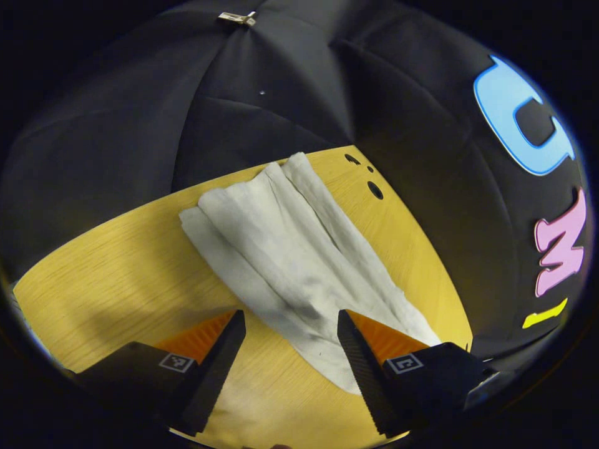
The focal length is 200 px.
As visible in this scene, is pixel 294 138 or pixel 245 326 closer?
pixel 245 326

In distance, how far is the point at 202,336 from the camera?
0.272 ft

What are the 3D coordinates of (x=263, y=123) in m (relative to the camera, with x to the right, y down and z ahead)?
(-0.094, -0.312, 0.470)

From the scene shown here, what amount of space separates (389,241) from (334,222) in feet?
0.520

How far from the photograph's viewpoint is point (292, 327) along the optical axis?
0.485 feet

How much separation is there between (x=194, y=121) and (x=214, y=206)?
16.01 inches

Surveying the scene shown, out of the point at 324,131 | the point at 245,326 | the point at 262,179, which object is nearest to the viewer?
the point at 245,326

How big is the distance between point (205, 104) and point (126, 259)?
0.482 m

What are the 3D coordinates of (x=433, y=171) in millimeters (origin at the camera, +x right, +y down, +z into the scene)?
(338, -153, 406)

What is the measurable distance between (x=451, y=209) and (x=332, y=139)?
402 mm

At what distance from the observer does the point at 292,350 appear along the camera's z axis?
0.443 ft

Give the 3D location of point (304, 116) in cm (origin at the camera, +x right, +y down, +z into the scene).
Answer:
(1.5, -33.8, 47.5)

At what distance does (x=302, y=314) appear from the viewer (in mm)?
159

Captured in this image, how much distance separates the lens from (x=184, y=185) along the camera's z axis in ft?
1.535

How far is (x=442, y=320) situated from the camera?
1.083 ft

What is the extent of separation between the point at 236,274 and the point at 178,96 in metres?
0.447

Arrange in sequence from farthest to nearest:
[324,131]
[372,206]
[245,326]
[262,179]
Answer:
[324,131] > [372,206] > [262,179] > [245,326]

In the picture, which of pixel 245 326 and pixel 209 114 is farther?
pixel 209 114

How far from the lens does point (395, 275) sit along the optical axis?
0.964 feet

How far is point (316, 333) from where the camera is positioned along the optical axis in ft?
0.507

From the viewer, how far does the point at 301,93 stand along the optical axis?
41.8 cm

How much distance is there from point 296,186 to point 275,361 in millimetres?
217
